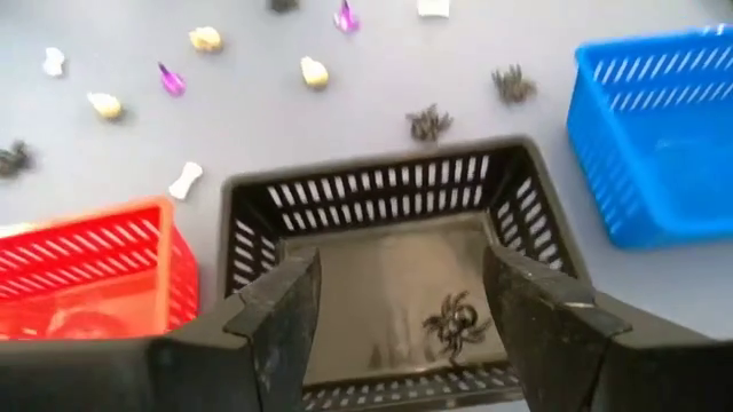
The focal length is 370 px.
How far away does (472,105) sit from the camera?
0.259 metres

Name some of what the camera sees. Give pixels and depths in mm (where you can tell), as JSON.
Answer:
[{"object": "black spider", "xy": [456, 323], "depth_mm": 192}, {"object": "black tray", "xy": [275, 200]}, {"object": "grey table", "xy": [286, 126], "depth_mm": 264}]

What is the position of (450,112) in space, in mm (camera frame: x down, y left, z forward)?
(-66, -59, 258)

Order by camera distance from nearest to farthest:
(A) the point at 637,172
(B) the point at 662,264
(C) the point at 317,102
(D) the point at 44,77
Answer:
(A) the point at 637,172, (B) the point at 662,264, (C) the point at 317,102, (D) the point at 44,77

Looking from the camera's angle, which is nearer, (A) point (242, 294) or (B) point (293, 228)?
(A) point (242, 294)

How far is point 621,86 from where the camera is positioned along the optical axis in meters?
0.223

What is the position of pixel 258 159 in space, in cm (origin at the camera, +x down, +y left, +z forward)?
(-3.3, 7.3, 25.3)

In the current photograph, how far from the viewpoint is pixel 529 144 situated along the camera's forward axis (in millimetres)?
177

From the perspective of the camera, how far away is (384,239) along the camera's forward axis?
21.7cm

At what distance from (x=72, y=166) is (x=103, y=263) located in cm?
10.4

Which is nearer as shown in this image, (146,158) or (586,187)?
(586,187)

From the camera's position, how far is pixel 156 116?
0.917 ft

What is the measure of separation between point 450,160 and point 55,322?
0.238 m

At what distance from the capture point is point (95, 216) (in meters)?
0.178

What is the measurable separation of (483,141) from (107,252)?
0.679ft

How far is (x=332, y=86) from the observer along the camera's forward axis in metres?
0.278

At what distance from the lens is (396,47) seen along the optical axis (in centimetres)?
29.1

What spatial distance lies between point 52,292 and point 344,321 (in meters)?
0.175
